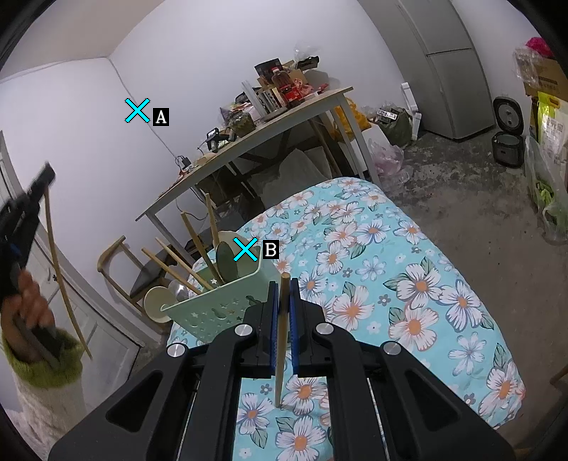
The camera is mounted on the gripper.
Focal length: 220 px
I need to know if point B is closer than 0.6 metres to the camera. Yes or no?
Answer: yes
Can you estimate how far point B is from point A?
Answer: I get 2.618 metres.
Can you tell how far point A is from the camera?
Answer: Roughly 1.778 metres.
